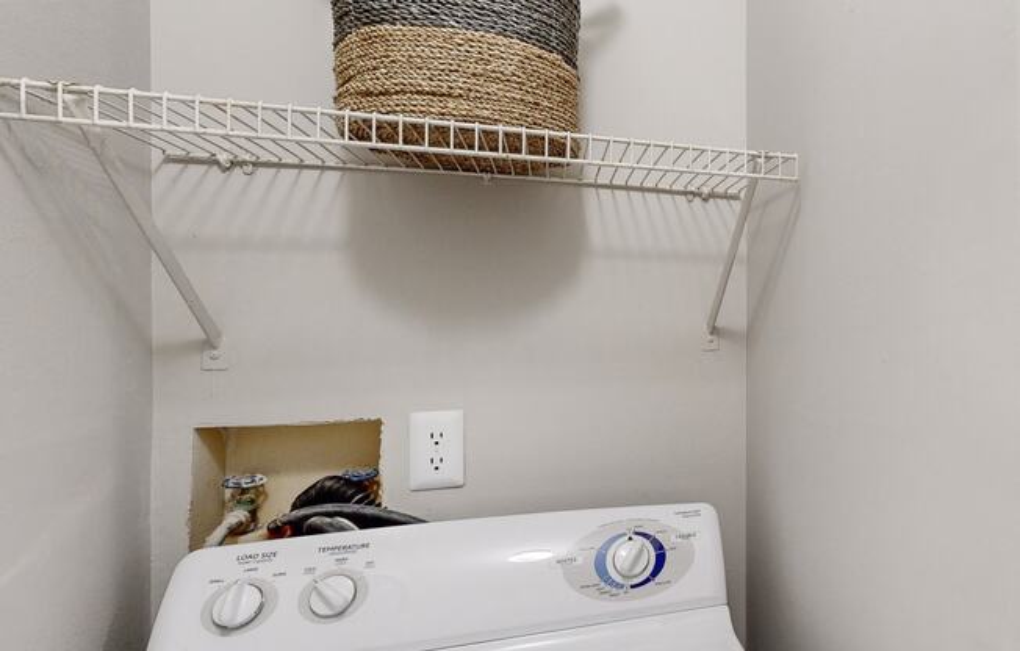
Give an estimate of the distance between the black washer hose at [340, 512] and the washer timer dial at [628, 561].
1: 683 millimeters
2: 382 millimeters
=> 2
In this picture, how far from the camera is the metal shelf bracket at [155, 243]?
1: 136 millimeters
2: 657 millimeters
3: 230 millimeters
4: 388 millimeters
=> 2
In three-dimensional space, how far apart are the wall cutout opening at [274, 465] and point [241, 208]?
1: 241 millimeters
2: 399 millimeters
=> 2
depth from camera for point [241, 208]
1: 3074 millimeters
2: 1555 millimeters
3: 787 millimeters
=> 3
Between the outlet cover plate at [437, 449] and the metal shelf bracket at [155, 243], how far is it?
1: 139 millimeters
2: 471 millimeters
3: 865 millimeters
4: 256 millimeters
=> 2
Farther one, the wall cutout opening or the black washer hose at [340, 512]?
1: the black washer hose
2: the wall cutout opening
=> 2
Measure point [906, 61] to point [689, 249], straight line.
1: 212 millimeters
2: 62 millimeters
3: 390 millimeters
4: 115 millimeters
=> 3
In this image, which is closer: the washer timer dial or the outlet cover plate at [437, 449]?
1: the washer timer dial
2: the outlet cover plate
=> 1
